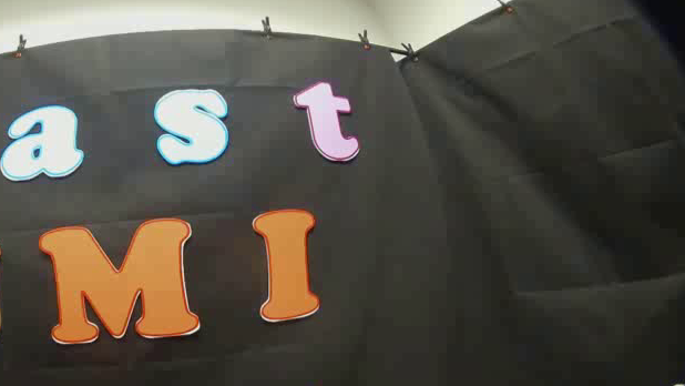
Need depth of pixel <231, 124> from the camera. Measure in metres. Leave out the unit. 0.951
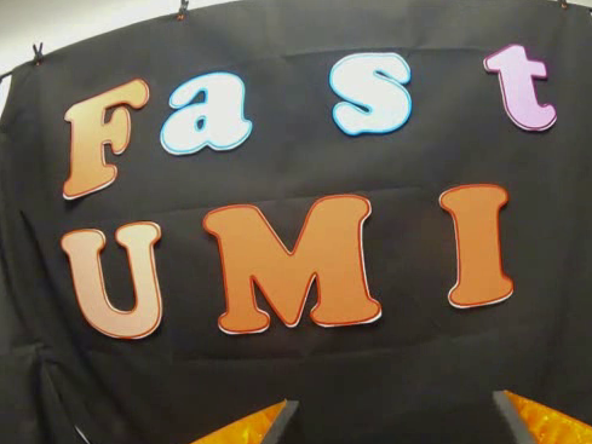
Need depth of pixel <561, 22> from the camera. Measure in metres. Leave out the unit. 0.915
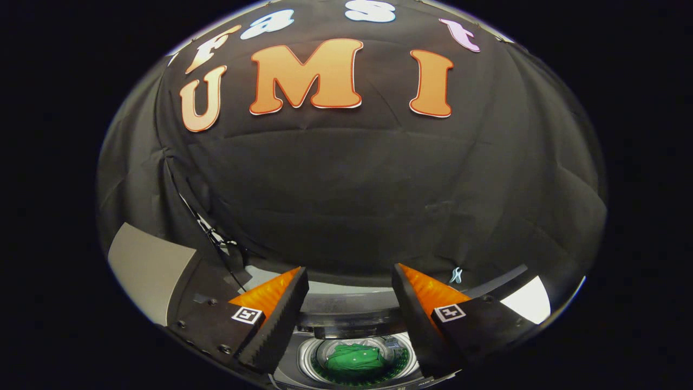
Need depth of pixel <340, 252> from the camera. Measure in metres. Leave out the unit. 0.839
